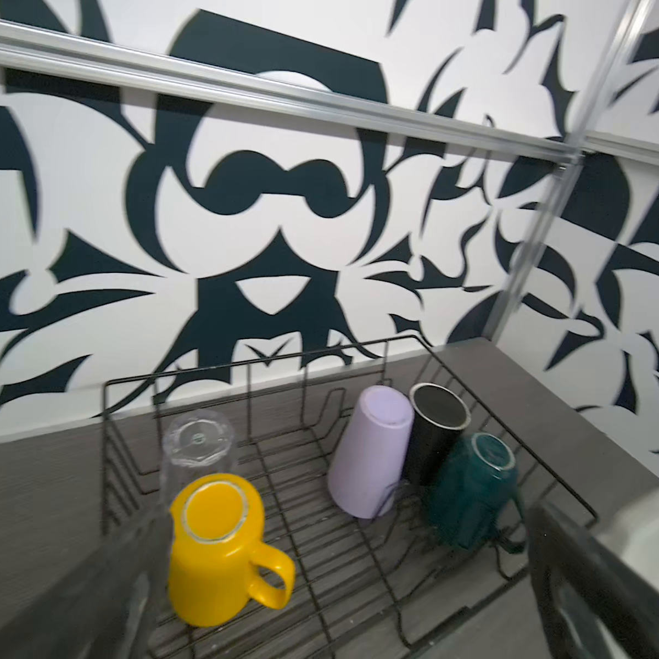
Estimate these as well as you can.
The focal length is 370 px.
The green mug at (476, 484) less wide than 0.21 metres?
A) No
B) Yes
B
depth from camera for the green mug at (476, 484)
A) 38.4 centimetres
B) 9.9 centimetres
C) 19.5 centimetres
A
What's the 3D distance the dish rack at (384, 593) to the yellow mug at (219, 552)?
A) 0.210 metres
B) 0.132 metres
A
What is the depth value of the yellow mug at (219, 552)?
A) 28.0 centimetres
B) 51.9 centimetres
A
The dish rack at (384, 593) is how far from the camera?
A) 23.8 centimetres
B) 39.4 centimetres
B
